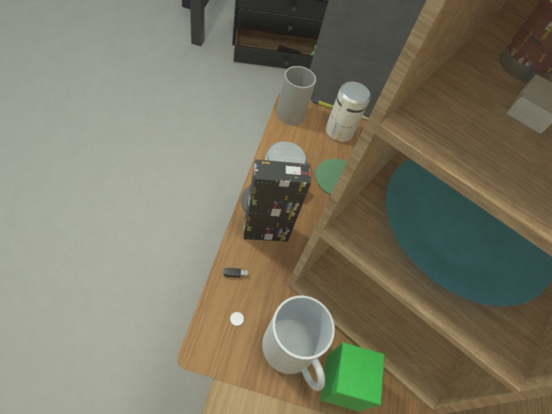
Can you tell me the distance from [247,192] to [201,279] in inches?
38.07

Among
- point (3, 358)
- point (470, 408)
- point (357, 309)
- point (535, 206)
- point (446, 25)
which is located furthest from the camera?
point (3, 358)

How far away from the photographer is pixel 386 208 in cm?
54.5

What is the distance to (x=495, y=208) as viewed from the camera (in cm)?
31.6

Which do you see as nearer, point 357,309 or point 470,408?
point 470,408

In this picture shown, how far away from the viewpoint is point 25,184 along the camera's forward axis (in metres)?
1.749

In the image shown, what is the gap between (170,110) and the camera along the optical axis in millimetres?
2122

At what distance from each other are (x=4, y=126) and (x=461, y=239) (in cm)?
212.4

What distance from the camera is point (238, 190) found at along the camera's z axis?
6.275 ft

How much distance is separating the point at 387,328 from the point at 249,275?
25.0cm

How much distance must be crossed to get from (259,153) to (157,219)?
41.86 inches

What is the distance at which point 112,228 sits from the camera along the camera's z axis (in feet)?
5.589

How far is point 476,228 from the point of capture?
54.6cm

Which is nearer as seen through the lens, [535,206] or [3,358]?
[535,206]

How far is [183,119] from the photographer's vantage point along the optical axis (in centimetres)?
210.0

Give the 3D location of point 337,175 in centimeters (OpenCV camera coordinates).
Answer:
(13.0, -6.7, 83.0)

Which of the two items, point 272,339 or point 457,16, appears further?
point 272,339

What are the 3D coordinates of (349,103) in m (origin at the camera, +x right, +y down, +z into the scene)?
(0.149, -0.209, 0.794)

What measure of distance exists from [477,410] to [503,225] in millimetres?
305

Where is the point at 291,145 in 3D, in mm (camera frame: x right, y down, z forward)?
(32, -127, 813)

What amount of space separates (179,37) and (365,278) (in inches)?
88.78

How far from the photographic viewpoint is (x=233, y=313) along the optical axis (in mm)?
642

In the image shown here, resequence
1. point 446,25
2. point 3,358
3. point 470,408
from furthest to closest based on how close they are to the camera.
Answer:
point 3,358
point 470,408
point 446,25
